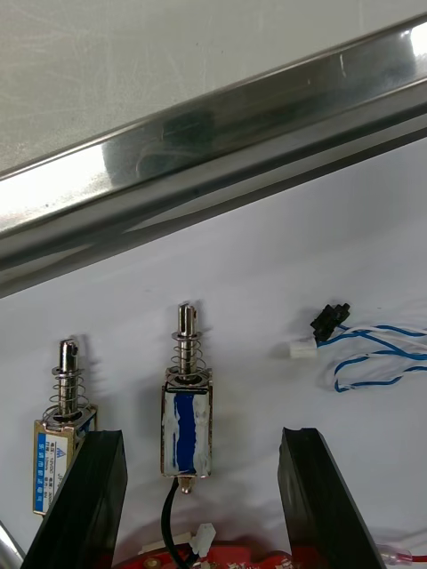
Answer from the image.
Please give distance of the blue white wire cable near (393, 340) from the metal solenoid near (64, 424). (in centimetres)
10.9
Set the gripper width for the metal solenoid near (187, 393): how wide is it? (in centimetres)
1.5
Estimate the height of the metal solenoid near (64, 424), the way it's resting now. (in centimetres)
1.9
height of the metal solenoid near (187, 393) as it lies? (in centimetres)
1.6
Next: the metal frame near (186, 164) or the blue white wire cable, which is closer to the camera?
metal frame
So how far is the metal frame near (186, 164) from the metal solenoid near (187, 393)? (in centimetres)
6.7
